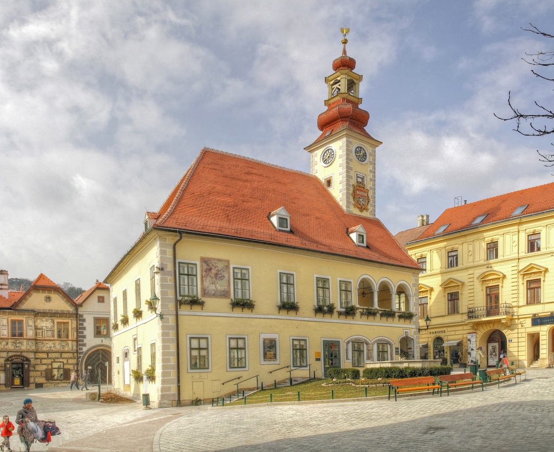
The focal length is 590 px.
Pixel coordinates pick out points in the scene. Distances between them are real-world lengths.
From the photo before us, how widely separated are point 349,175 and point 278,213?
9.00m

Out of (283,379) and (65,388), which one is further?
(65,388)

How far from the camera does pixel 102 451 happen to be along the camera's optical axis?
14195 millimetres

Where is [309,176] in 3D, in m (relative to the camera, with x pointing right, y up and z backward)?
(2.16, 3.28, -38.72)

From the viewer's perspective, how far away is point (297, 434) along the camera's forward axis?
1454 centimetres

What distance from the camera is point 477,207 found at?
4584 centimetres

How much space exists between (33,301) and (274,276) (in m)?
25.3

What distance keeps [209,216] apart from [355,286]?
390 inches

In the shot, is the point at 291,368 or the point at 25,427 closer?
the point at 25,427

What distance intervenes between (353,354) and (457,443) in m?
19.6

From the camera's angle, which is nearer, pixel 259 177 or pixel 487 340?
pixel 259 177

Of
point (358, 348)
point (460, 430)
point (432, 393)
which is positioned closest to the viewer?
point (460, 430)

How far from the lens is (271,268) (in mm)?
28953

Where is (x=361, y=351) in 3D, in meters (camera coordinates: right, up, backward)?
(4.65, -6.89, -32.25)

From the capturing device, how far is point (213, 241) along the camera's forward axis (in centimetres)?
2697

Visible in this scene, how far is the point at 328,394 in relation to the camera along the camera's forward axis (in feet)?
70.8

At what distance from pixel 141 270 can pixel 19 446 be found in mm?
13044

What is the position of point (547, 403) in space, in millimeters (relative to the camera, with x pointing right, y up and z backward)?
(8034, -5249, -17438)

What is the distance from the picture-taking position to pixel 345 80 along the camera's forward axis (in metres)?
41.0

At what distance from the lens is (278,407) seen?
1983 centimetres

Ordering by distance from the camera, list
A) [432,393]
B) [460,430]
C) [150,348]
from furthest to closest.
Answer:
[150,348] > [432,393] > [460,430]

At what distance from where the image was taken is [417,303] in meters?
36.5

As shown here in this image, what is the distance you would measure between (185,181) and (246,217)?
11.6 feet
